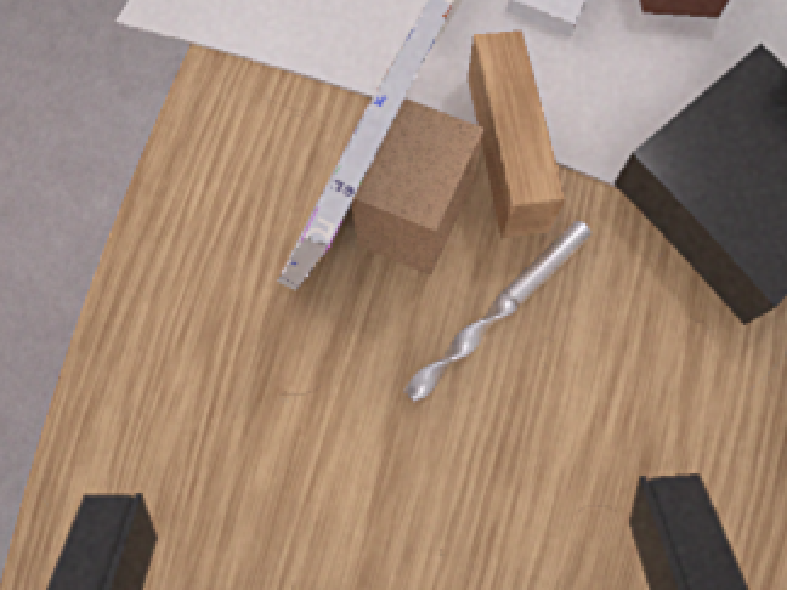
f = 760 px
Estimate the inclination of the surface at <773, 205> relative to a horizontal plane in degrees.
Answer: 0
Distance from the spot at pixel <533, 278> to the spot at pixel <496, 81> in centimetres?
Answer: 9.0
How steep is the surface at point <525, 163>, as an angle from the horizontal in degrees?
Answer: 0
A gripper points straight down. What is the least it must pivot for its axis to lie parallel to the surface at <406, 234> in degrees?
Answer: 0
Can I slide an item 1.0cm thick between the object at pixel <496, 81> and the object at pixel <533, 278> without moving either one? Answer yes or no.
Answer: No.
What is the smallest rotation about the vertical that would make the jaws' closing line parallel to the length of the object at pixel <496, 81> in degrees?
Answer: 83
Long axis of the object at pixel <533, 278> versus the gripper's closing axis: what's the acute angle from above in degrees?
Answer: 42
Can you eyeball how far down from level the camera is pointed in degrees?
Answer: 74
